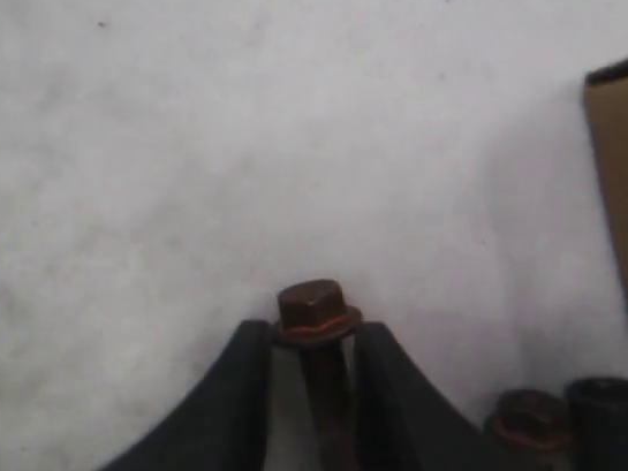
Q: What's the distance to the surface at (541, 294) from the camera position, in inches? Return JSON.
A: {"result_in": 5.6}
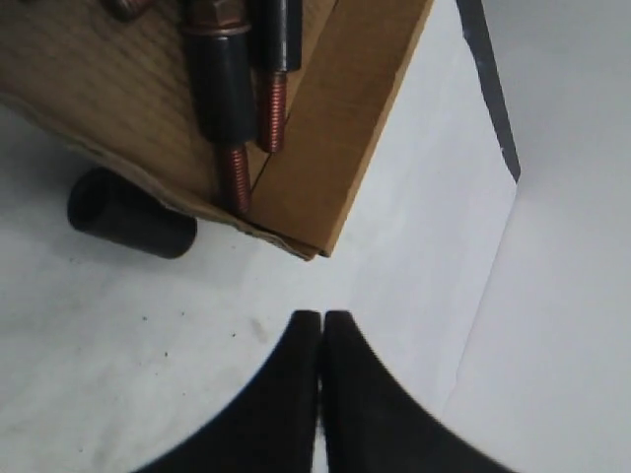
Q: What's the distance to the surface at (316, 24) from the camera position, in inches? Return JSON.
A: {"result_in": 8.0}
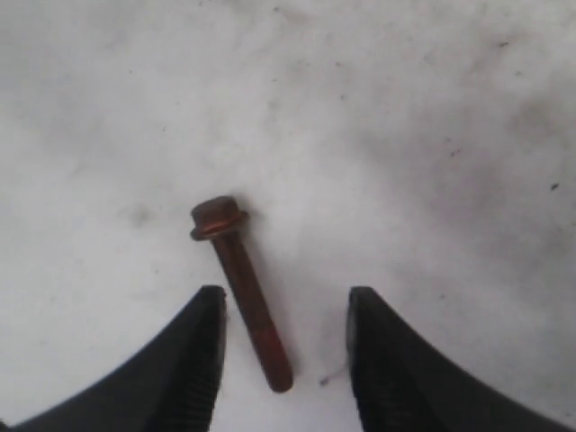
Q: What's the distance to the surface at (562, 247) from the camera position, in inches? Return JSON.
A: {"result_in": 5.7}
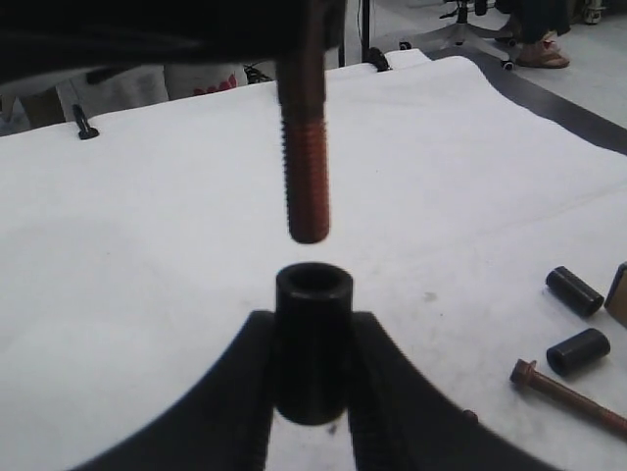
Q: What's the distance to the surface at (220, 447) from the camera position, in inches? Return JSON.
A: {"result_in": 2.5}
